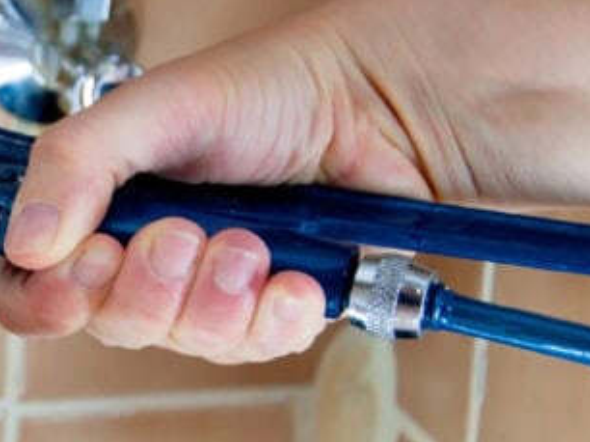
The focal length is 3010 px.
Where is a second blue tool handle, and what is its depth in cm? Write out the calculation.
Pixel: (278, 242)
Edges: (112, 203), (353, 275)
Apparent span = √((353 - 112)² + (275 - 203)²) = 252 px
True span ≈ 6.4 cm
Distance from the camera = focal length × true span / apparent span = 3010 × 6.4 / 252 = 76.4 cm
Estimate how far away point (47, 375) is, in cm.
103.9
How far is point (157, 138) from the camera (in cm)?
82.9
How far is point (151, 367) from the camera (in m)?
1.047
